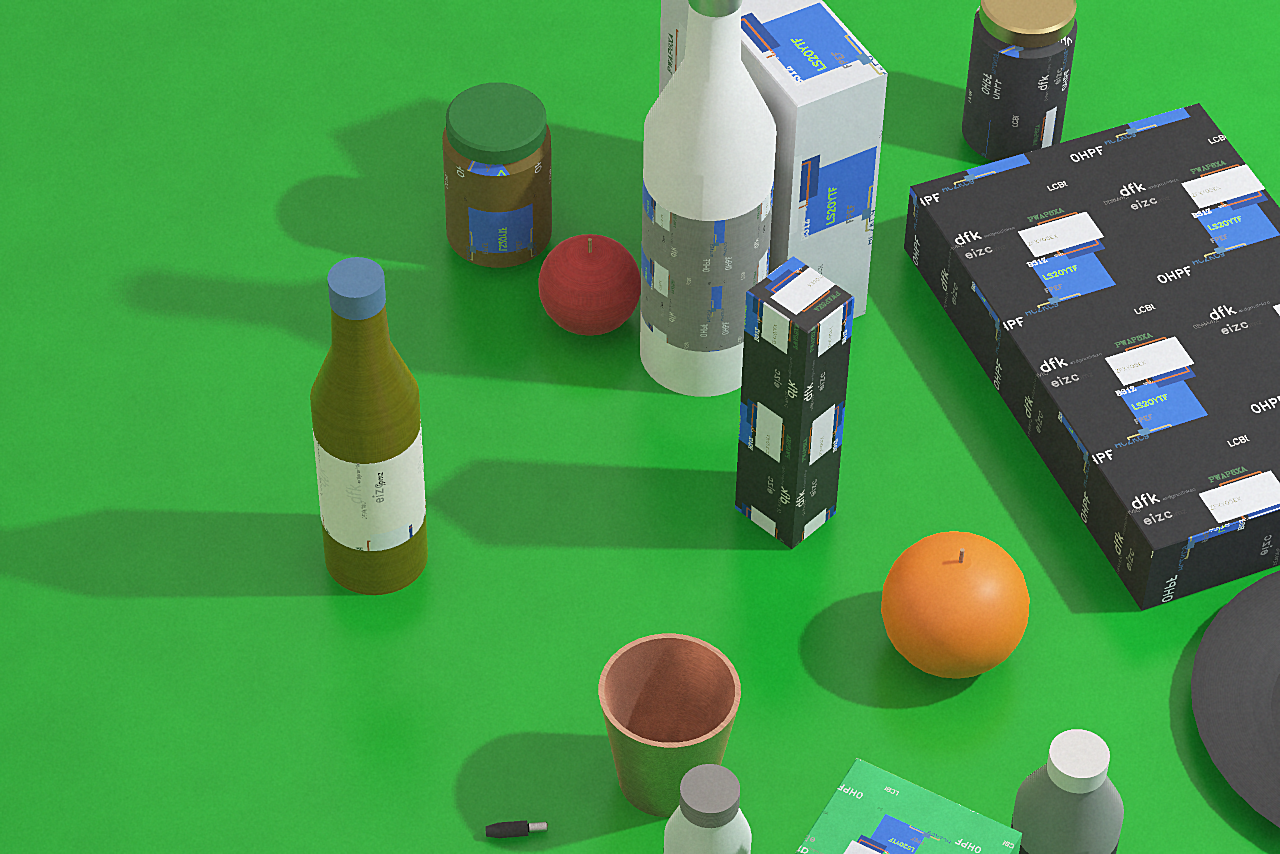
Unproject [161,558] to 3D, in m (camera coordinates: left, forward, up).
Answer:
(0.277, 1.923, -0.076)

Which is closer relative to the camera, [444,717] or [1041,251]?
[444,717]

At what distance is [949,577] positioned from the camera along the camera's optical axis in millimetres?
1824

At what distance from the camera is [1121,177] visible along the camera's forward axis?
2063 mm

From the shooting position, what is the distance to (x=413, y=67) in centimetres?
220.6

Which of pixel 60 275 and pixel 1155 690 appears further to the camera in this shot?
pixel 60 275

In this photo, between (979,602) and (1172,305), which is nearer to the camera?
(979,602)

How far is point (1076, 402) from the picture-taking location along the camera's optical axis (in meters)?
1.937

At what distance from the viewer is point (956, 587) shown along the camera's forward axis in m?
1.821

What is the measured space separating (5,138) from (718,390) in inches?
20.07

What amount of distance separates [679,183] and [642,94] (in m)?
0.318

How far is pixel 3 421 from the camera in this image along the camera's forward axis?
1.992 meters

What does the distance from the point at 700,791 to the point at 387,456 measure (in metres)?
0.290

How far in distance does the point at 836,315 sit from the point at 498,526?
261mm

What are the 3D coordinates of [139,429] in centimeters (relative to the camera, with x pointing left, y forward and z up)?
(30.0, 198.9, -0.2)

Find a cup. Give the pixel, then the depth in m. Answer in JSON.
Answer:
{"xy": [666, 709], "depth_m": 1.822}

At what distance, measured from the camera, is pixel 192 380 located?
6.614 feet

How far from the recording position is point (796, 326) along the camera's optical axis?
5.902ft
